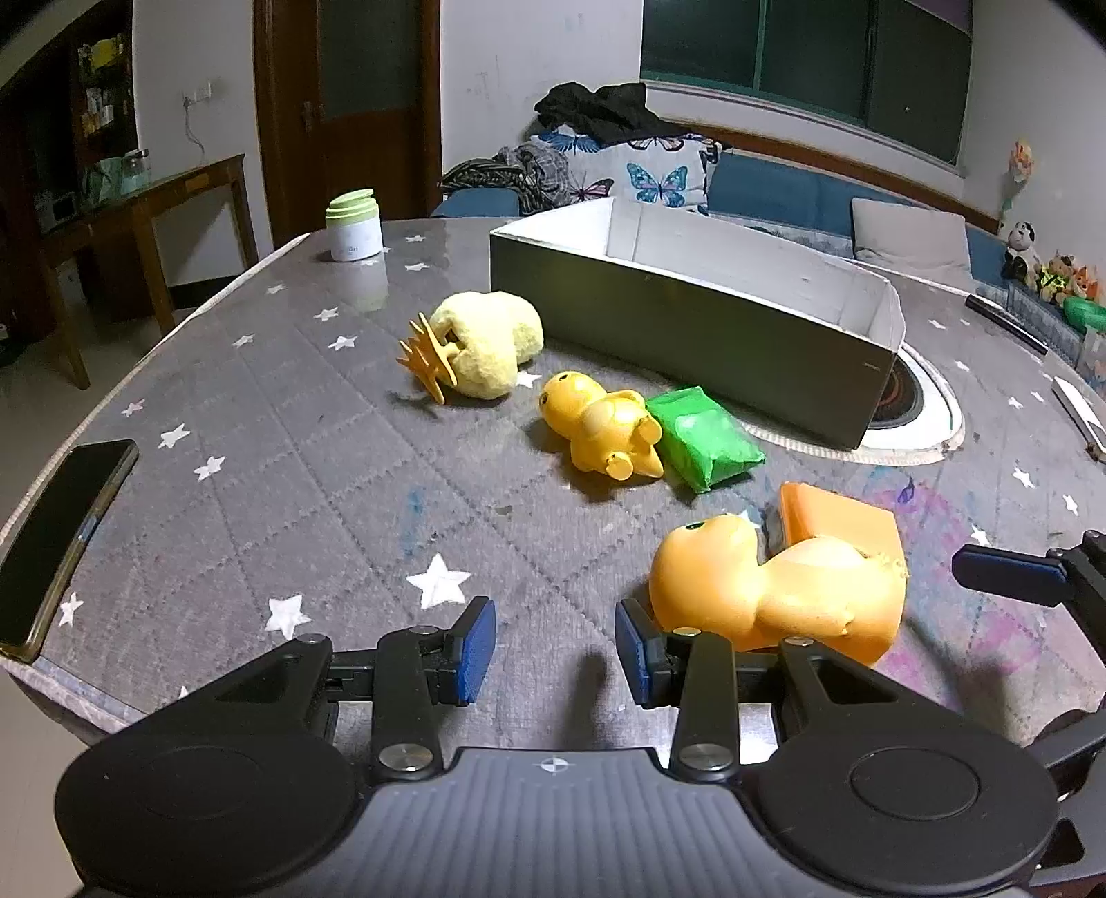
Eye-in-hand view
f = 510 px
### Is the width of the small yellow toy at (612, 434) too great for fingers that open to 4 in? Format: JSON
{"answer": false}

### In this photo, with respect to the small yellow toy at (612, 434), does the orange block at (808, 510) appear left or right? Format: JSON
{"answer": "right"}

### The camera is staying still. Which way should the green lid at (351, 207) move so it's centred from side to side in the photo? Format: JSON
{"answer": "right"}

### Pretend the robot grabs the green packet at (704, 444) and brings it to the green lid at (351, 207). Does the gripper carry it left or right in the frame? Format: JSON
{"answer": "left"}

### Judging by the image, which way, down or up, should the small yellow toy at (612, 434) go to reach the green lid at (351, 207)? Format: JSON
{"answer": "up"}

